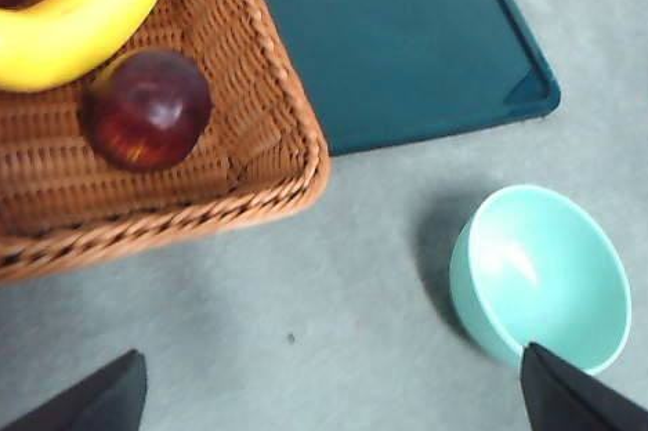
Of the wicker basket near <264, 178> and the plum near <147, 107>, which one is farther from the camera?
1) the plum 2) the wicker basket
2) the wicker basket
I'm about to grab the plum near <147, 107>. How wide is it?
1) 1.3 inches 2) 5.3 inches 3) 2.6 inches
3) 2.6 inches
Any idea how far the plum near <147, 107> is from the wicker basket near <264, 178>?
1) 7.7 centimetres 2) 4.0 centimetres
1) 7.7 centimetres
